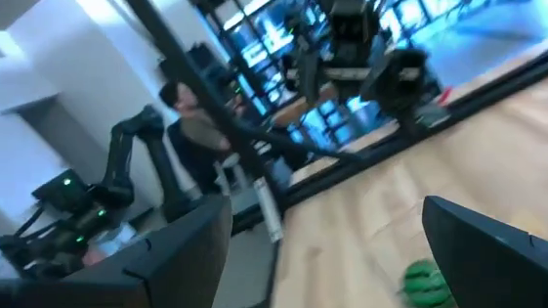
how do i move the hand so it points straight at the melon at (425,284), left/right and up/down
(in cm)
right: 12.1, down: 20.0

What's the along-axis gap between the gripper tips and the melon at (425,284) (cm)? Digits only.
18.3

